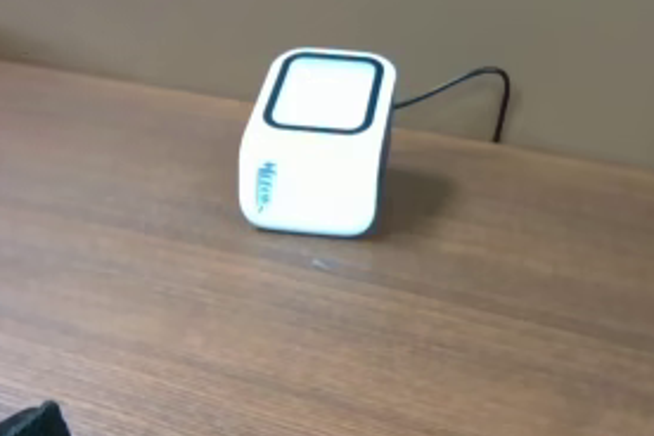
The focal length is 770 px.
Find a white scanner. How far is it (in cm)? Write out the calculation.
Position in the image: (313, 152)
Edges: (244, 133), (388, 148)
Apparent size = sqrt((388 - 244)^2 + (148 - 133)^2) = 145 px
Physical size: about 9.2 cm
Distance = focal length * physical size / apparent size = 770 * 9.2 / 145 = 48.9 cm
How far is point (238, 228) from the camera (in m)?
0.500
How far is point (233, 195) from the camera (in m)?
0.540
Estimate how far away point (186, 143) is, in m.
0.613
